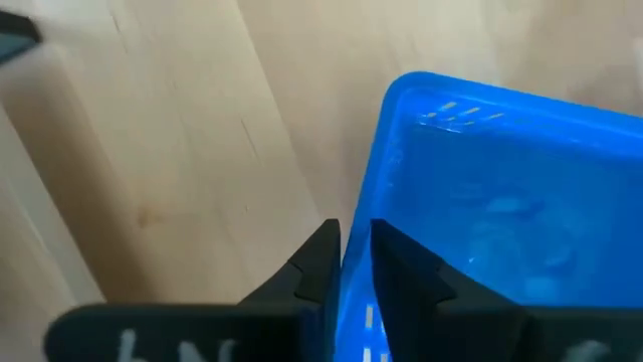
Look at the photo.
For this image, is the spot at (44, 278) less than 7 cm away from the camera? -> No.
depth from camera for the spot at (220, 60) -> 14.4 cm.
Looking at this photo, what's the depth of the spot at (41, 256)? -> 12.8 cm.
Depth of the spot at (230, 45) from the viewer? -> 14.2 cm.
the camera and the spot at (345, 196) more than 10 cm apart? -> Yes.
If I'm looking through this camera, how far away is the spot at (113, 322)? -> 3.5 cm.
